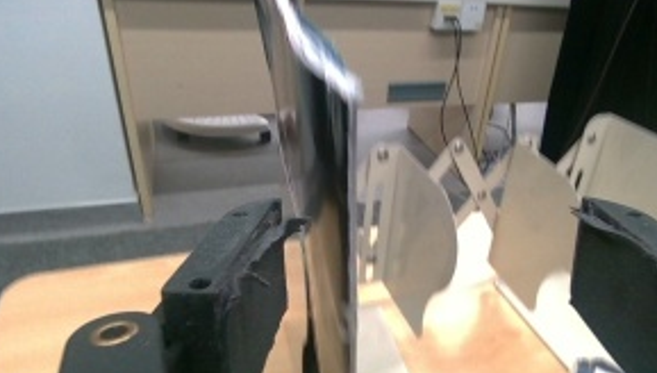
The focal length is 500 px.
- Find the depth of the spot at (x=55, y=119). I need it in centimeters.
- around 143.6 centimeters
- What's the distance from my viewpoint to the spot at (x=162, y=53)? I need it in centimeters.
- around 142.7 centimeters
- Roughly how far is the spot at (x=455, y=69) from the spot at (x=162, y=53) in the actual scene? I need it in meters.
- around 0.931 meters
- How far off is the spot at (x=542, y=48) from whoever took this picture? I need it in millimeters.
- around 1730 millimeters
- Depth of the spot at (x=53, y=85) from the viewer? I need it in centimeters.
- around 138.9 centimeters
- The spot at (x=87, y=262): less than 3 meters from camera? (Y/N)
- Y
